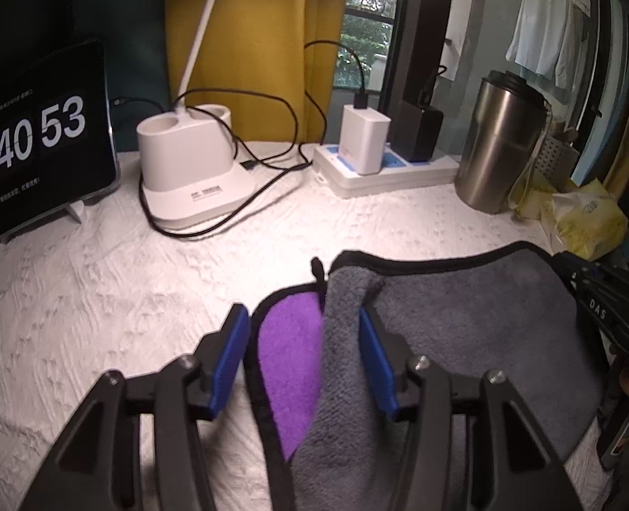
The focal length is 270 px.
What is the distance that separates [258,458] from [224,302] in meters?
0.095

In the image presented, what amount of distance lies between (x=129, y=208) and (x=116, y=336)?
0.429ft

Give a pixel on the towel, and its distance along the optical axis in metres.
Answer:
(476, 324), 0.157 metres

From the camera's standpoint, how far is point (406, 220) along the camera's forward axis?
24.1cm

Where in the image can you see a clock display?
(27, 146)

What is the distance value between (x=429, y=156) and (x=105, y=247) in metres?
0.344

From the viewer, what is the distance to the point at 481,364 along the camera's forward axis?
0.448 feet

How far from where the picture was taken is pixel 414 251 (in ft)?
0.693

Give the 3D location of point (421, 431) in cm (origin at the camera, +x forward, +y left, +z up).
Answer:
(5.3, -2.8, -4.5)

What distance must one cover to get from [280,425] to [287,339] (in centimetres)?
5.0

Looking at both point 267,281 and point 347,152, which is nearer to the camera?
point 267,281

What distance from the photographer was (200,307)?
152mm

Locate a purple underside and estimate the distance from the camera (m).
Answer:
(289, 355), 0.139 m

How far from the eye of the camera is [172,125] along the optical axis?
0.196 metres

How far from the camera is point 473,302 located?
17.1 cm

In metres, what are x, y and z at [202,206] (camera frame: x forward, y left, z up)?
(0.205, 0.092, 0.041)

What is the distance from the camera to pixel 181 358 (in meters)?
0.076

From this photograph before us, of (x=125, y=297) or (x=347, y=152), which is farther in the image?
(x=347, y=152)

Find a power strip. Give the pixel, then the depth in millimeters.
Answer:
(389, 167), 260 millimeters

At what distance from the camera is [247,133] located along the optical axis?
0.277 m
